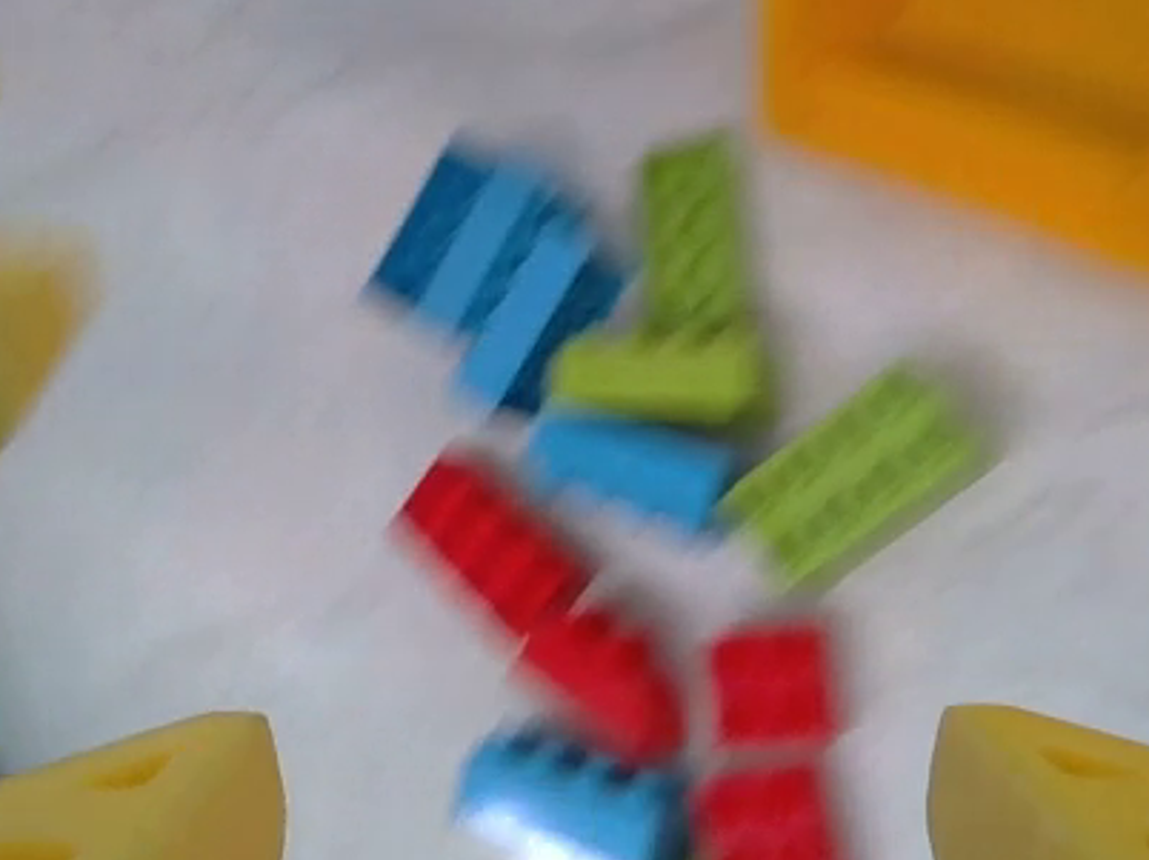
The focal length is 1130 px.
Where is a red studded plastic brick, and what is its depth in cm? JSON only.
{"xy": [764, 824], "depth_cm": 29.8}
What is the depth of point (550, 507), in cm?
37.2
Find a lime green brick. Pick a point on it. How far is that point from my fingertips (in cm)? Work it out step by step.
Where the fingertips would meet: pixel (601, 767), depth ≈ 9.3 cm
Lime green brick: pixel (847, 484), depth ≈ 29.7 cm
Forward = object depth − fingertip depth = 29.7 − 9.3 = 20.4 cm
Right of the fingertips ≈ 6.8 cm
Down from the fingertips ≈ 0.2 cm
Straight-line distance = √(forward² + right² + down²) = √(20.4² + 6.8² + 0.2²) = 21.5 cm
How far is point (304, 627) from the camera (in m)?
0.41
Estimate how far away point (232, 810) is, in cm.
8.2
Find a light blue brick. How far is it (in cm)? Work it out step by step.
Position in the image: (670, 475)
Edges: (619, 501), (640, 424)
Apparent size = √((640 − 619)² + (501 − 424)²) = 80 px
Real size ≈ 2.3 cm
Distance = focal length × real size / apparent size = 1130 × 2.3 / 80 = 32.5 cm
